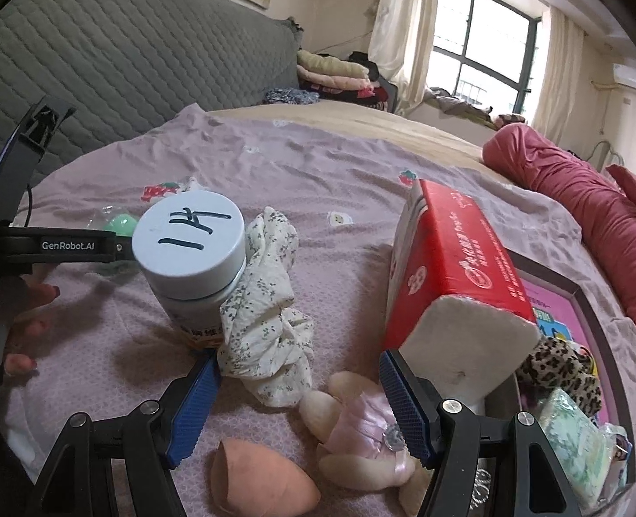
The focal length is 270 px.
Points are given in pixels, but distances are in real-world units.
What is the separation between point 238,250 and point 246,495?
3.88 inches

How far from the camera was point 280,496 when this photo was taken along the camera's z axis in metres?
0.076

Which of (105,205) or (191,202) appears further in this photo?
(105,205)

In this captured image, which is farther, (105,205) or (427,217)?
(105,205)

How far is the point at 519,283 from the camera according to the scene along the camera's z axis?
0.128 metres

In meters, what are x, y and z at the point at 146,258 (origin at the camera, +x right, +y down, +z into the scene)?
(-0.064, -0.001, 0.087)

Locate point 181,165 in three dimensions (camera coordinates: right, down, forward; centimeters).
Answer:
(-21.5, -15.4, 37.9)

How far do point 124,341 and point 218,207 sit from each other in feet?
0.402

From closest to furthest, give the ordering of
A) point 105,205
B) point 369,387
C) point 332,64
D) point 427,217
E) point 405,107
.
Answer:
point 369,387
point 427,217
point 105,205
point 332,64
point 405,107

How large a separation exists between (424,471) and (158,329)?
18.3 cm

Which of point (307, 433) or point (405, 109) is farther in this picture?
point (405, 109)

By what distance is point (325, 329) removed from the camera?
0.187 m

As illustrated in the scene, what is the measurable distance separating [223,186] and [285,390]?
0.291 metres

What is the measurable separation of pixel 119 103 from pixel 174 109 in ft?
0.716

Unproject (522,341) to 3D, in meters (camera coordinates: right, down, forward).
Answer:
(0.107, 0.040, 0.106)

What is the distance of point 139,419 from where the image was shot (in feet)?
0.185

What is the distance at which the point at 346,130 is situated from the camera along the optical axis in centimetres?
75.6

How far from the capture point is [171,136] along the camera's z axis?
0.489m

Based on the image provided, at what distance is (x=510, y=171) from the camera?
0.833 metres

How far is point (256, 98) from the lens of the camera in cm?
112.0

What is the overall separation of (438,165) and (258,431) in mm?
621

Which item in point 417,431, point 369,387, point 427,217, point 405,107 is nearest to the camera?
point 417,431

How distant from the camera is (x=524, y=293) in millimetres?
121
